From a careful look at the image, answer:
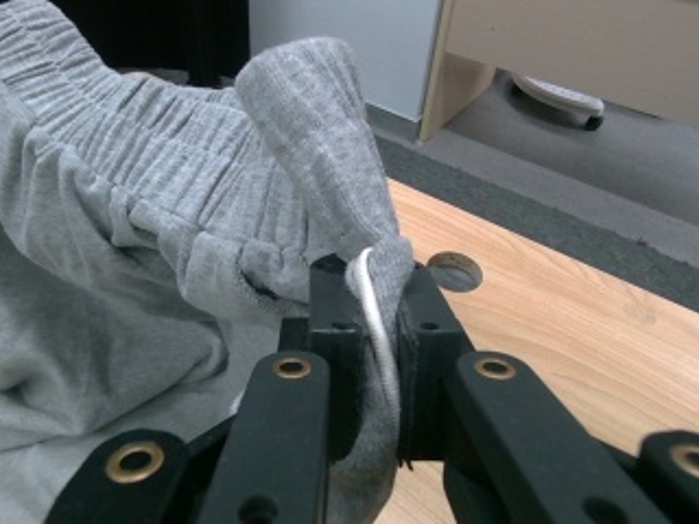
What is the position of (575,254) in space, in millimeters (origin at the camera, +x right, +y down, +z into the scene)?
(619, -21, 1338)

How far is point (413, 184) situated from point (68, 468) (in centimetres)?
135.3

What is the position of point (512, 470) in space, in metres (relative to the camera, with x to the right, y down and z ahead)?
(0.018, 0.023, 0.054)

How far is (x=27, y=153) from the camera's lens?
183 millimetres

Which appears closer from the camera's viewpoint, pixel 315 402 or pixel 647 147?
pixel 315 402

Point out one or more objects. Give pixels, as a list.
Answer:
- white cord (378,317)

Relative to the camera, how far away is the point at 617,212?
4.846 ft

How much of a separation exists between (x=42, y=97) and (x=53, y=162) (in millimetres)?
34

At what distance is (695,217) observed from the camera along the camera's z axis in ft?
4.86

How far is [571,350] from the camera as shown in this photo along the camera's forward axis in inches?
14.89

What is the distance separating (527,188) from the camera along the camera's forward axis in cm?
153.6

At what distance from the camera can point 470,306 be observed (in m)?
0.40

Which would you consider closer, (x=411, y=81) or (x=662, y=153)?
(x=411, y=81)

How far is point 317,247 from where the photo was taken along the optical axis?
127 millimetres

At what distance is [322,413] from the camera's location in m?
0.06

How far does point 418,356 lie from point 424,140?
1709 millimetres

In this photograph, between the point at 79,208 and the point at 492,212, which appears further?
the point at 492,212

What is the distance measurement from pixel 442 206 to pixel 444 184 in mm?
1074
